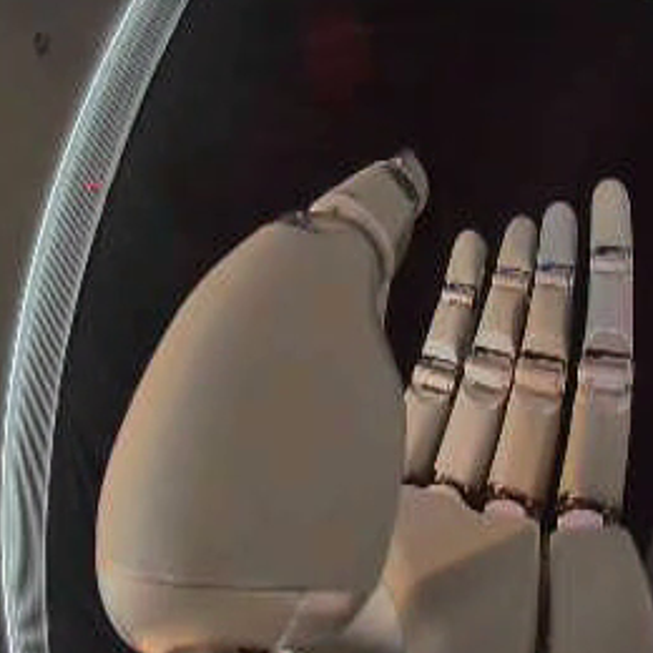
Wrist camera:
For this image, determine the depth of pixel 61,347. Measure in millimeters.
738
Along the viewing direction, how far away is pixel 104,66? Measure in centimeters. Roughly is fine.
83
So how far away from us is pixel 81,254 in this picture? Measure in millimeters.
786
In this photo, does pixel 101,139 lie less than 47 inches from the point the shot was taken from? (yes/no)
yes
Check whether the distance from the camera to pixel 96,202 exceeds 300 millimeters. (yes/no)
yes
